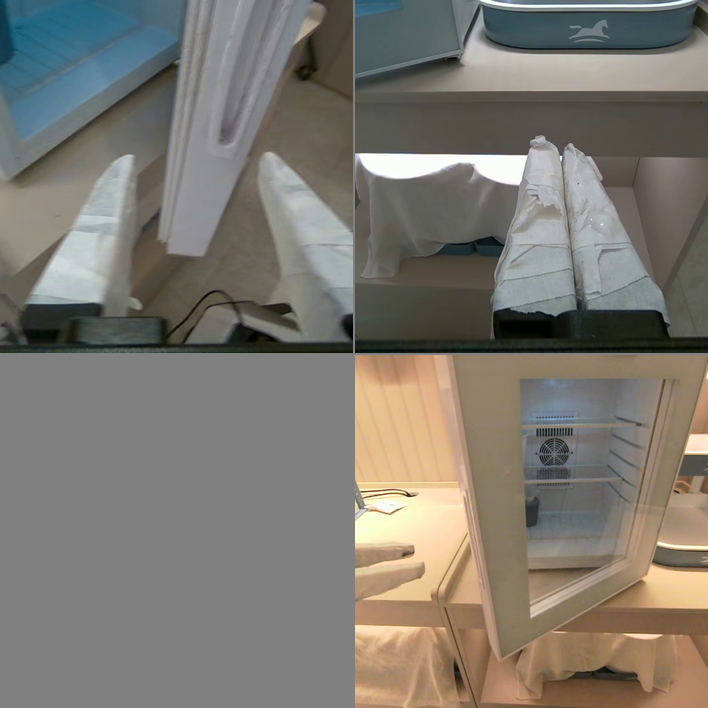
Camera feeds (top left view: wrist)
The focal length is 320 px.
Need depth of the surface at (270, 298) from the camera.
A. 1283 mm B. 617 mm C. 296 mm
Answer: A
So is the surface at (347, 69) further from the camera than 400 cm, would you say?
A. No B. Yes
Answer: A
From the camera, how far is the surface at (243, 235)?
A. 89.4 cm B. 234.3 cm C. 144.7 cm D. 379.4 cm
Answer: C
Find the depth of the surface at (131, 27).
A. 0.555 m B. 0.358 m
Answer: A
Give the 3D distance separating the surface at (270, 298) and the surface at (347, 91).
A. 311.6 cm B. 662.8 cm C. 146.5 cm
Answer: C
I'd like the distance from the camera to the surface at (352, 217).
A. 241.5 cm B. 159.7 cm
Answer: B
